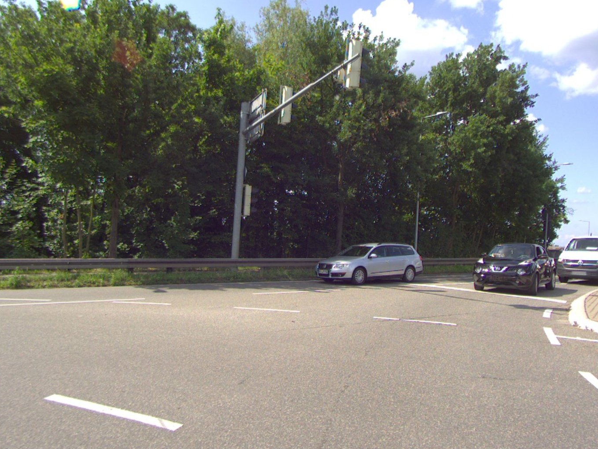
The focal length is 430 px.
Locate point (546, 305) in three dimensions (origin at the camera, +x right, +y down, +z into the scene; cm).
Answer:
(579, 185, 1060)

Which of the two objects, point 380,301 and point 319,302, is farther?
point 380,301

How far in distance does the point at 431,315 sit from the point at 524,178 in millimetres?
24279

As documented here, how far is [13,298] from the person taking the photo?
9313 millimetres

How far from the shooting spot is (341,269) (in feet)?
51.2

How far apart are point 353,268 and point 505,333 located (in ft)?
27.9

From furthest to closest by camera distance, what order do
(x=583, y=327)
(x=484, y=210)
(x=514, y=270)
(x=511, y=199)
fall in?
1. (x=484, y=210)
2. (x=511, y=199)
3. (x=514, y=270)
4. (x=583, y=327)

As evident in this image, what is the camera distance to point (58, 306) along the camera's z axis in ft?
27.2

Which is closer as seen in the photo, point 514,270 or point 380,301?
point 380,301

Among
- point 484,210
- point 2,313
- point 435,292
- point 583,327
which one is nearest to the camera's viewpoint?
point 2,313

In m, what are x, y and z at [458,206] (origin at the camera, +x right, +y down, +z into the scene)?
(12.91, -1.36, 36.57)

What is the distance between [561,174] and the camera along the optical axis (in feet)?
114

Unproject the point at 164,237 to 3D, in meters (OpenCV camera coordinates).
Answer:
(-5.99, 0.55, 18.81)

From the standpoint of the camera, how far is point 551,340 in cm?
678

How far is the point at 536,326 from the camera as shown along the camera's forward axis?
793cm

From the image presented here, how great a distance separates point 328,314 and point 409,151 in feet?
47.0

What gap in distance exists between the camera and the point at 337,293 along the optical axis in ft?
37.7

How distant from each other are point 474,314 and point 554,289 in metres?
7.71

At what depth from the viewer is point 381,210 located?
86.0ft

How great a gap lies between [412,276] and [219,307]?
1064cm

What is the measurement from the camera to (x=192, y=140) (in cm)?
1884

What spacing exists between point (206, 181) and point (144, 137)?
3542 mm

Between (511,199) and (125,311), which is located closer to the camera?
(125,311)
